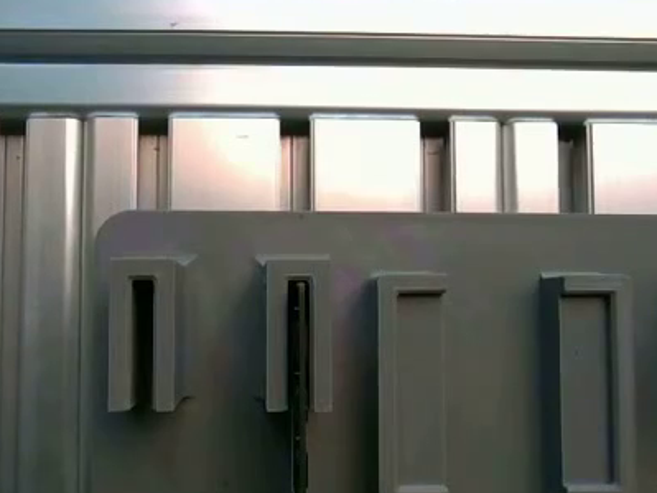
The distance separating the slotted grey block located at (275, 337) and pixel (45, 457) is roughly 72mm.
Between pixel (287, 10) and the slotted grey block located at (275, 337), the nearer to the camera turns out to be the slotted grey block located at (275, 337).
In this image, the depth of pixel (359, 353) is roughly 173mm.
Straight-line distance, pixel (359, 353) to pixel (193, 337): 44mm.
